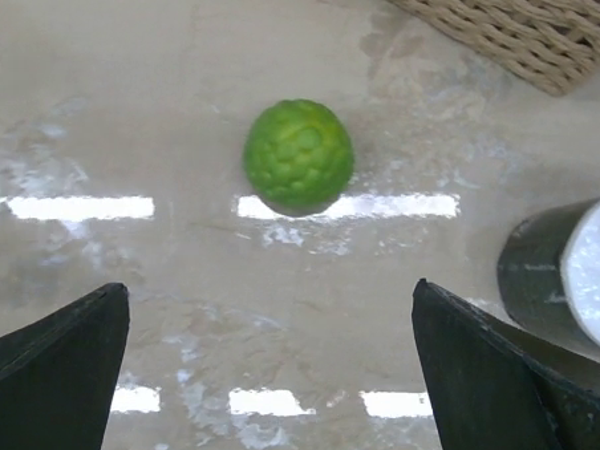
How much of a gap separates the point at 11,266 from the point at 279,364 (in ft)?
0.71

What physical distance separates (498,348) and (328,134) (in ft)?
0.81

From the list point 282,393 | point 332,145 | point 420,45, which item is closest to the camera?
point 332,145

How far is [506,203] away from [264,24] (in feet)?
0.74

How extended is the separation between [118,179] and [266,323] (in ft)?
0.51

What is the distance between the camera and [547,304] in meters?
0.32

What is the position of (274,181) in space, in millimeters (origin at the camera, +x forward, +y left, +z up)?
(337, 17, 28)

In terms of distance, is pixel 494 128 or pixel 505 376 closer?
pixel 505 376

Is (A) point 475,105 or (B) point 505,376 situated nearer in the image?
(B) point 505,376

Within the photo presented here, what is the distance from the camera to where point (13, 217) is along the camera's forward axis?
38.8 centimetres

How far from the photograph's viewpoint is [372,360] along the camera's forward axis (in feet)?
1.24

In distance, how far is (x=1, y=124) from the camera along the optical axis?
1.296 ft

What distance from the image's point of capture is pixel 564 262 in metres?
0.29

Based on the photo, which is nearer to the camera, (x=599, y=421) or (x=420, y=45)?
(x=599, y=421)

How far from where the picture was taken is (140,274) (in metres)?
0.38

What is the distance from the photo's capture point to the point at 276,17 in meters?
0.40

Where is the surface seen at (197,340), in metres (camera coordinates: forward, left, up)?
(0.380, 0.076, -0.085)

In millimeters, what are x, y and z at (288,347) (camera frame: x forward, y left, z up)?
(380, 9, -89)

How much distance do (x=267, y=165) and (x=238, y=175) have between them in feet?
0.21

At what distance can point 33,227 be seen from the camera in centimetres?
38.8

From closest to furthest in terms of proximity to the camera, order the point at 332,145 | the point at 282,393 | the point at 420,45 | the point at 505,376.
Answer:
the point at 505,376 → the point at 332,145 → the point at 282,393 → the point at 420,45

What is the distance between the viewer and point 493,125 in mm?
396

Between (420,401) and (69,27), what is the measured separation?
39.0 cm
